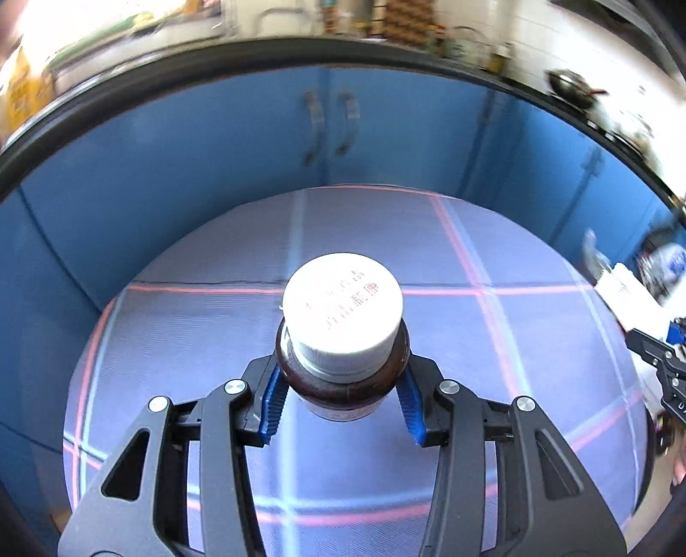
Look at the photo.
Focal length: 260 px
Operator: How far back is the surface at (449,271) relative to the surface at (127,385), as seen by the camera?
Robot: 95 mm
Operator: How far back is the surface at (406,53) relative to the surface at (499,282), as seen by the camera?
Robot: 100 mm
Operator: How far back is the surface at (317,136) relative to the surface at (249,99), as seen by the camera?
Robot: 100 mm
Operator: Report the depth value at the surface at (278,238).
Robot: 244 mm
